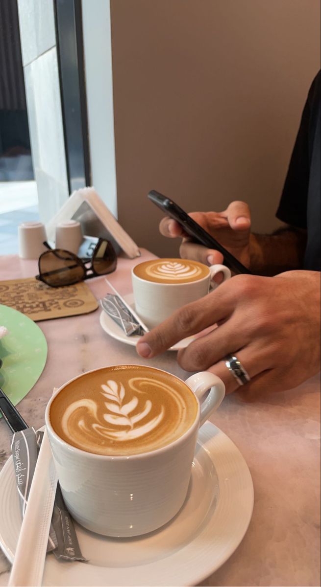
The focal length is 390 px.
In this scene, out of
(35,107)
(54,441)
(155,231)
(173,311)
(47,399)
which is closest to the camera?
(54,441)

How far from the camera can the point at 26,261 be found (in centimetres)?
103

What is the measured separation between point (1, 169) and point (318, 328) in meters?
0.73

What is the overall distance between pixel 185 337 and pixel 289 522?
0.78ft

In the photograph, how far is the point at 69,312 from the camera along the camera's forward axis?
0.72m

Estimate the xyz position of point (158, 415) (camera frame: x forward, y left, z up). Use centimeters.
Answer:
(32, 0, -10)

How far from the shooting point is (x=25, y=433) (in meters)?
0.37

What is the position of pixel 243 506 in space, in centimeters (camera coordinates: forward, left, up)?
(32, -7, -17)

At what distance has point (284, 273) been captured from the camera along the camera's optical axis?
622 mm

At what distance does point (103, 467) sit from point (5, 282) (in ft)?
2.24

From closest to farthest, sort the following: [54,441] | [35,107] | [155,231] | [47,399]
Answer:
1. [54,441]
2. [47,399]
3. [35,107]
4. [155,231]

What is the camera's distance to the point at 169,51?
3.50ft

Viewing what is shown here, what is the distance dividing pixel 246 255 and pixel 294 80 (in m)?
0.69

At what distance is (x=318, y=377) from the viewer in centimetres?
57

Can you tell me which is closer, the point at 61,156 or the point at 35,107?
the point at 35,107

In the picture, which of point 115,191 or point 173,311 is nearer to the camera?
point 173,311

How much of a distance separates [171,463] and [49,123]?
1.14 meters

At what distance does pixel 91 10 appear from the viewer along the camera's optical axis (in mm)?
1030

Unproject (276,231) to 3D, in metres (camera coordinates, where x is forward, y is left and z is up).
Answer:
(1.28, -0.38, 0.20)

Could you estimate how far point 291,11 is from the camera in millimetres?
1248

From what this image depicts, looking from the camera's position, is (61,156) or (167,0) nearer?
(167,0)

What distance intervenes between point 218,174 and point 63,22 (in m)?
0.61

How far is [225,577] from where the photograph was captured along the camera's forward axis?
301mm
